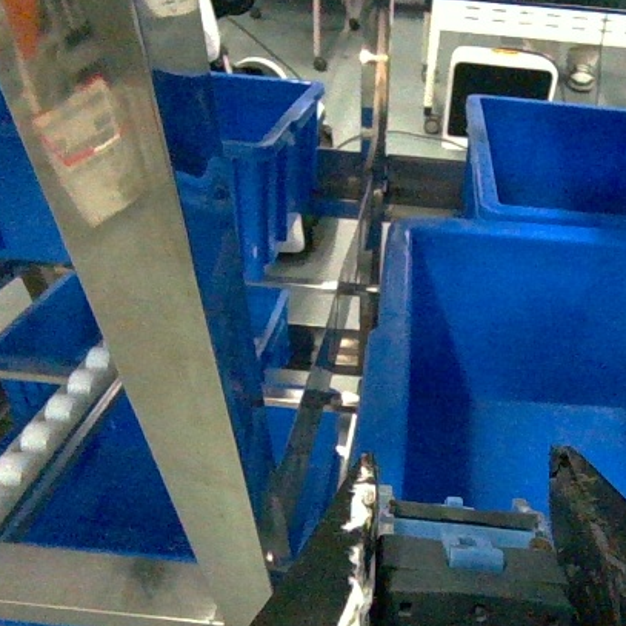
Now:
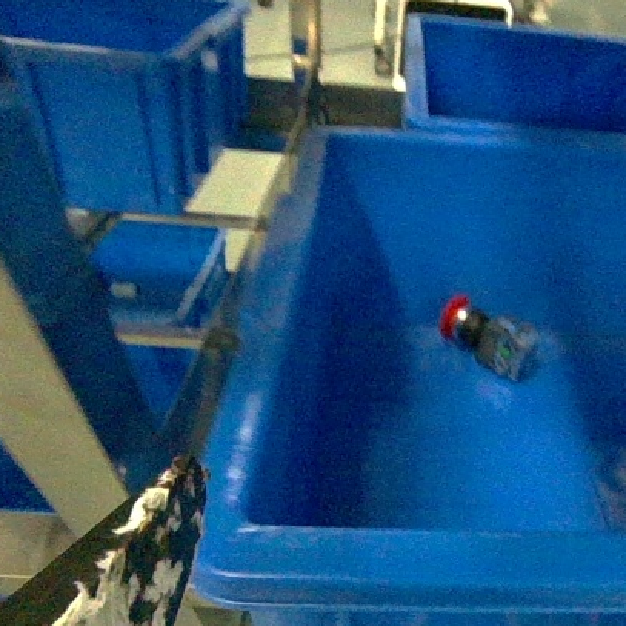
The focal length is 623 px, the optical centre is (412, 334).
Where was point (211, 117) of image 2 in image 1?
[289, 190]
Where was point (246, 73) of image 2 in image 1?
[317, 146]
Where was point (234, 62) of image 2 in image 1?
[308, 139]
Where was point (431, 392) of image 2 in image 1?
[500, 456]
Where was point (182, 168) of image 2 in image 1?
[265, 239]
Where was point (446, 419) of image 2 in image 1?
[515, 481]
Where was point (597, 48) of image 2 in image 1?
out of view
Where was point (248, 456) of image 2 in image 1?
hidden
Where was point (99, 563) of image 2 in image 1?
on the gripper
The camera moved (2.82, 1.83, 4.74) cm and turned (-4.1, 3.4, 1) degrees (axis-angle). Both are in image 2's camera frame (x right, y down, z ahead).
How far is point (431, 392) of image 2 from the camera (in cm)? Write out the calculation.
In image 1: (500, 456)
Lens distortion: small
Corrected for the turn = (500, 456) rotated by (4.1, -3.4, -1) degrees = (463, 408)
Disparity in x = 463 − 431 = 32 px
Pixels from centre = 463 − 412 = 51 px
Depth = (focal length × move right − pixels from centre × move ahead) / disparity = (623 × 2.82 − 51 × 4.74) / 32 = (1756.86 − 241.74) / 32 = 1515.12 / 32 = 47.3 cm
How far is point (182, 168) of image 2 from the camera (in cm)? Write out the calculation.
In image 1: (265, 239)
Lens distortion: small
Corrected for the turn = (265, 239) rotated by (4.1, -3.4, -1) degrees = (221, 194)
Disparity in x = 221 − 182 = 39 px
Pixels from centre = 221 − 412 = -191 px
Depth = (focal length × move right − pixels from centre × move ahead) / disparity = (623 × 2.82 − (-191) × 4.74) / 39 = (1756.86 − (-905.34)) / 39 = 2662.2 / 39 = 68.3 cm
